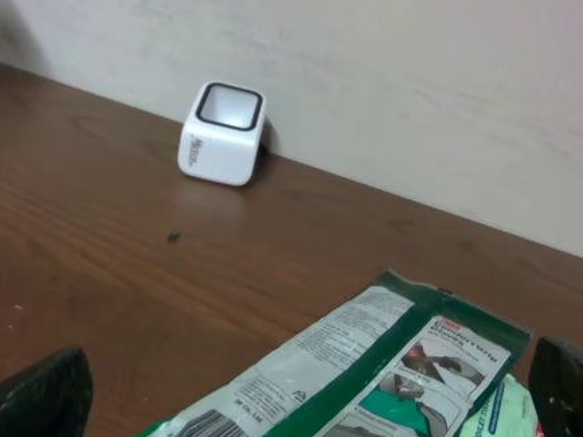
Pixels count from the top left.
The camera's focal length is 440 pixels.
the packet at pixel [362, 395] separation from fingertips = 19.4 cm
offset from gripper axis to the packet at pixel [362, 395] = right: 3.6 cm; down: 14.0 cm
